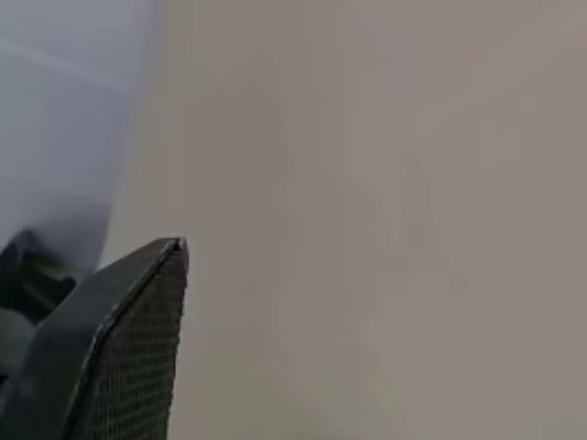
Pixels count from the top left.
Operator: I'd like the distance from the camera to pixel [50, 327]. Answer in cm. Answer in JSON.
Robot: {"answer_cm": 8.7}
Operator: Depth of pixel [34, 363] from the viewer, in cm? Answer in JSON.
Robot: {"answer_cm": 8.1}
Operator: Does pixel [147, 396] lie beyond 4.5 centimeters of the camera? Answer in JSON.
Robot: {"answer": true}
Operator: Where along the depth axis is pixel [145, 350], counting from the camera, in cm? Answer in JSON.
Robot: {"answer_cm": 9.1}
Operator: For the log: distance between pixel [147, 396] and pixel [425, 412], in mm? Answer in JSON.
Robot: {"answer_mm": 219}
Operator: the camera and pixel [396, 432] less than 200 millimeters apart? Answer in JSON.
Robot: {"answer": false}
